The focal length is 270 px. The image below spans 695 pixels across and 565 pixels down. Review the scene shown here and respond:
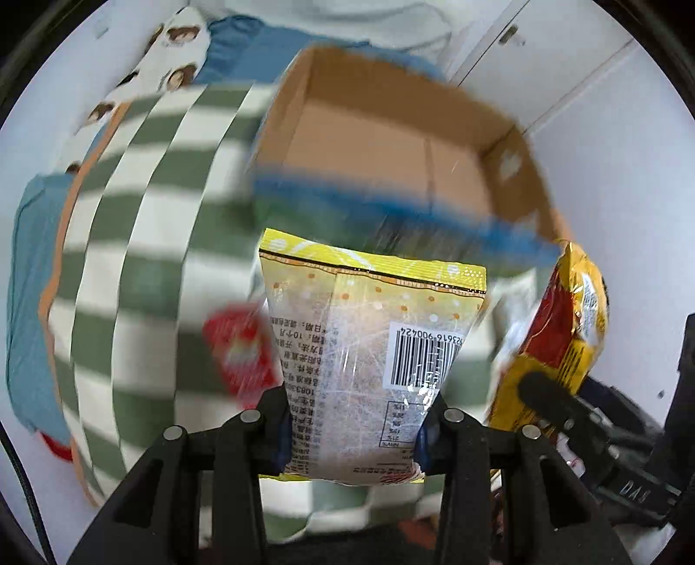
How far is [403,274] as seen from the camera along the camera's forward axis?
0.259 feet

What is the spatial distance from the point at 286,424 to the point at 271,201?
6.96 inches

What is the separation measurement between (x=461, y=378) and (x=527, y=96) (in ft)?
6.84

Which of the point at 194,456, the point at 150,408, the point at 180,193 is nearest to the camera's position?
the point at 194,456

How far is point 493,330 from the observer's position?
30.9 cm

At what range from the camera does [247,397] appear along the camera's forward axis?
230 millimetres

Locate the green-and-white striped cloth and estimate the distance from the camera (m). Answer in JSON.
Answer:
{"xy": [130, 270], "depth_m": 0.208}

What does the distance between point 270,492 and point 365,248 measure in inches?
11.51

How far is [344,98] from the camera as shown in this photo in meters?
0.31

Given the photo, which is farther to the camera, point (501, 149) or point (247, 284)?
point (501, 149)

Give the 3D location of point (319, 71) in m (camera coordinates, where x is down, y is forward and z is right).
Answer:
(-0.297, 0.269, -0.040)

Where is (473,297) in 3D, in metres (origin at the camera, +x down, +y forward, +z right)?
(0.002, 0.080, 0.040)

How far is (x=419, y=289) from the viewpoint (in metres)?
0.08

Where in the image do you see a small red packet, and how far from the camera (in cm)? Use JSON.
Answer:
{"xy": [243, 352], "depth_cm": 23.5}

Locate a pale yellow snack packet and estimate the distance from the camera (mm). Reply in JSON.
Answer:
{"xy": [369, 357], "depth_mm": 77}

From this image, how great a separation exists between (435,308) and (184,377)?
246 mm

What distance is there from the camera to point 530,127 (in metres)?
1.46

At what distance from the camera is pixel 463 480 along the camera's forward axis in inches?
1.93

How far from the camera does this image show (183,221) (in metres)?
0.23

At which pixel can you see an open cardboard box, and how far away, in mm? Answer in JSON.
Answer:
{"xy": [391, 144], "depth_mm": 337}

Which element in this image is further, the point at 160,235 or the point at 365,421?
the point at 160,235
